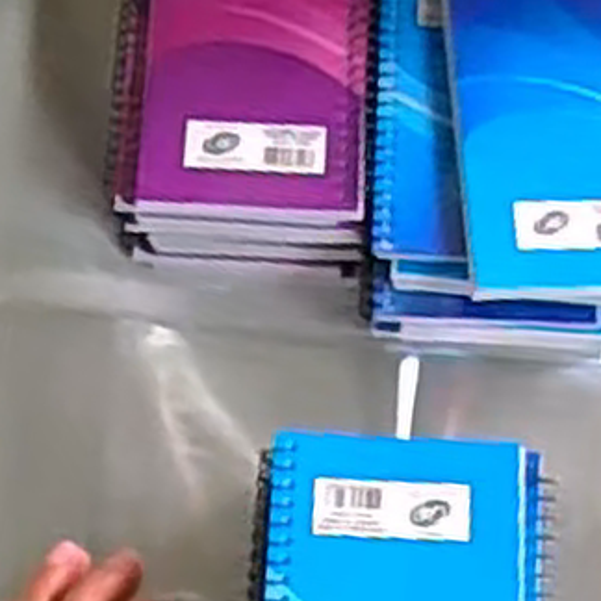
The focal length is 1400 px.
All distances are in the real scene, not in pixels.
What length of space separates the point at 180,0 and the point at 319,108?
7.1 centimetres

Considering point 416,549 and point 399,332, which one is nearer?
point 416,549

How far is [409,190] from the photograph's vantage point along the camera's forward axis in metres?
0.523

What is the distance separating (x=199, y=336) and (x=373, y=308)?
69 millimetres

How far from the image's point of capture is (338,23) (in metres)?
0.545

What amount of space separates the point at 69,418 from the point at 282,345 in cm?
8.6

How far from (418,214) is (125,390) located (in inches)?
5.01

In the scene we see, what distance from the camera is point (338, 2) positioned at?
549 mm

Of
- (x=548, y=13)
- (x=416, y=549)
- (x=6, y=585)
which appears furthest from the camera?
(x=548, y=13)

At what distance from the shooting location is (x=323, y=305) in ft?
1.791

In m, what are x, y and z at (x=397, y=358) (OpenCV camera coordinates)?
(0.037, 0.022, 0.534)

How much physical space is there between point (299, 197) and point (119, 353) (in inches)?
3.56

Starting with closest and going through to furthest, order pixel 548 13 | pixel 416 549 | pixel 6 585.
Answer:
pixel 416 549, pixel 6 585, pixel 548 13

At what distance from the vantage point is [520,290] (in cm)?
50.0

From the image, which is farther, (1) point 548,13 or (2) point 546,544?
(1) point 548,13

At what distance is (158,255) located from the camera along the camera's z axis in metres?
0.553

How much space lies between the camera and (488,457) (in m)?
0.459

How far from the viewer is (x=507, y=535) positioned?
1.470ft

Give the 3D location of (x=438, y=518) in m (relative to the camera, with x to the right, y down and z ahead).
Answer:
(0.045, 0.071, 0.451)

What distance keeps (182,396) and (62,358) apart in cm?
4.8

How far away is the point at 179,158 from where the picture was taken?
1.702ft

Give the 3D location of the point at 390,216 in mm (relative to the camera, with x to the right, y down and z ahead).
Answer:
(33, -31, 520)

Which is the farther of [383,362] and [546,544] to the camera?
[383,362]
